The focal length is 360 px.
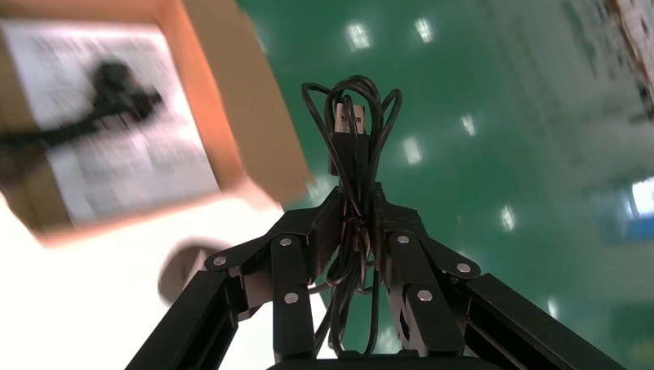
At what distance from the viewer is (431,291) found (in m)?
0.087

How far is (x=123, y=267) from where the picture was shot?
0.354 metres

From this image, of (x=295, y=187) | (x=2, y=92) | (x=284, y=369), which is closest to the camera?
(x=284, y=369)

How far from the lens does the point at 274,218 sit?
46.8 centimetres

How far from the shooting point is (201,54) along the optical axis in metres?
0.406

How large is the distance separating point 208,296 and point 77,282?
0.320 meters

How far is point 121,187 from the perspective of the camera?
365 millimetres

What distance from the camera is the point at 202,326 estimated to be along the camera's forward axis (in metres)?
0.082

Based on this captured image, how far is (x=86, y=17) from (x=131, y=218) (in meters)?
0.222

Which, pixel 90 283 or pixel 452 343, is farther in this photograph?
pixel 90 283

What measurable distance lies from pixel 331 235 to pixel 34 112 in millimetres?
356

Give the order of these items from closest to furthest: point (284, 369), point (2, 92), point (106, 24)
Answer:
point (284, 369) < point (2, 92) < point (106, 24)

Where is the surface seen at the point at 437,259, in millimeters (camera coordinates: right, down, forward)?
(32, 22, 103)

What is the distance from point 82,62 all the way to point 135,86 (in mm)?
53

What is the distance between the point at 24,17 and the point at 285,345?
445 mm

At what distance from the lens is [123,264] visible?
1.162 ft

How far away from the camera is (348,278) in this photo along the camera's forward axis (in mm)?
147

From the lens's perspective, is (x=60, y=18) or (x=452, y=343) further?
(x=60, y=18)

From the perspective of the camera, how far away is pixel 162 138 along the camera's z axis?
1.326ft

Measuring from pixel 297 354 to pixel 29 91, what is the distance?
1.332ft

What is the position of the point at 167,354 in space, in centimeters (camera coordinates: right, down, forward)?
(-3.2, 3.4, 7.2)

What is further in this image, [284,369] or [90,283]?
[90,283]

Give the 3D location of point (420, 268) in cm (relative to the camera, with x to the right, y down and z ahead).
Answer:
(2.6, 2.3, 9.6)
